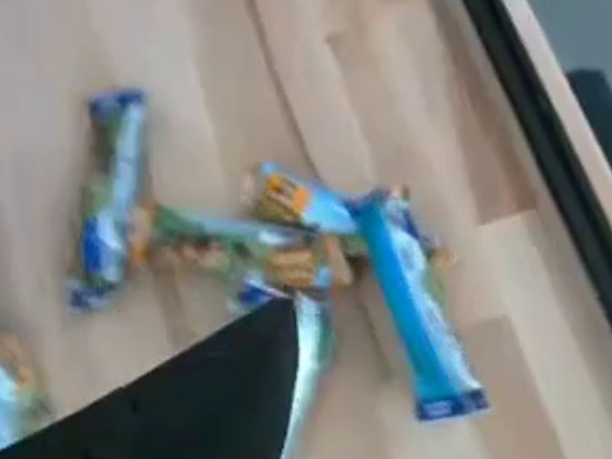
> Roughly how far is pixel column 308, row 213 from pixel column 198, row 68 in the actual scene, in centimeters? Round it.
14 centimetres
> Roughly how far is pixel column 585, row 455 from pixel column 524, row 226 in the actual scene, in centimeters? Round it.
13 centimetres
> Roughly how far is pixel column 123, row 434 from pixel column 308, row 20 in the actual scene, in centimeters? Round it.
43 centimetres
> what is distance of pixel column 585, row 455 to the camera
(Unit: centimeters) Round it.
35 centimetres
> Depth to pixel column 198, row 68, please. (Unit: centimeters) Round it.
47 centimetres
